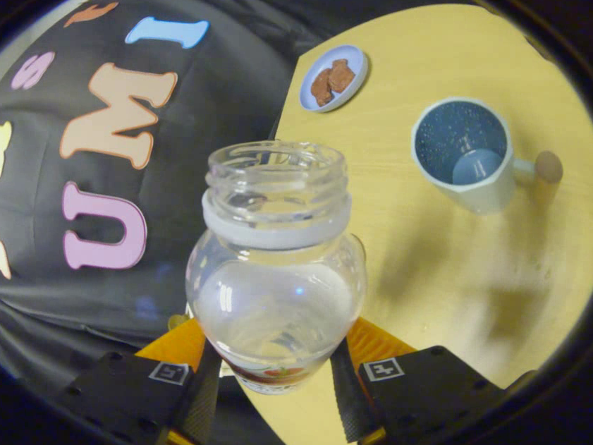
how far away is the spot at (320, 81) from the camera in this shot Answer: 40.8 cm
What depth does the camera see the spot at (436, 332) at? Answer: 18.8 cm
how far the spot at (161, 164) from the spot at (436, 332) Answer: 72.3 cm
